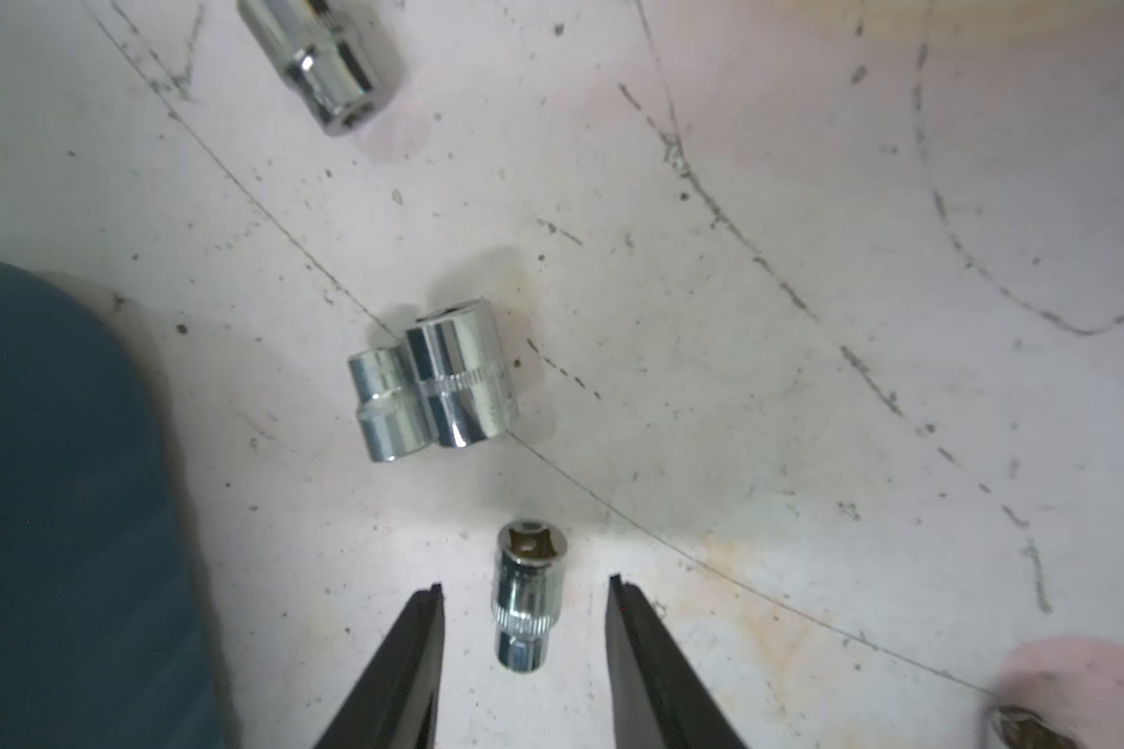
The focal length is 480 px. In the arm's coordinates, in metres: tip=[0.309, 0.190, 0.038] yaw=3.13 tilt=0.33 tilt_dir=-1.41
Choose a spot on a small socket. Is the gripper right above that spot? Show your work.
Small socket: pixel (520, 604)
Where the gripper would land: (524, 581)
Offset right in the picture ≈ -0.001 m
Offset up in the picture ≈ -0.006 m
Picture right, in the arm's axes = (cos(yaw), sin(yaw)) = (cos(3.13), sin(3.13)) = (-1.000, 0.012)
Picture up, in the arm's axes = (-sin(yaw), cos(yaw)) = (-0.012, -1.000)
Move = offset right × picture right + offset up × picture up = -0.001 × (-1.000, 0.012) + (-0.006) × (-0.012, -1.000) = (0.001, 0.006) m
Goal = tip + move = (0.309, 0.190) + (0.001, 0.006) = (0.310, 0.196) m
Length of the move = √(0.001² + 0.006²) = 0.006 m
Lined up (within 0.02 m)? 0.006 < 0.02, so yes
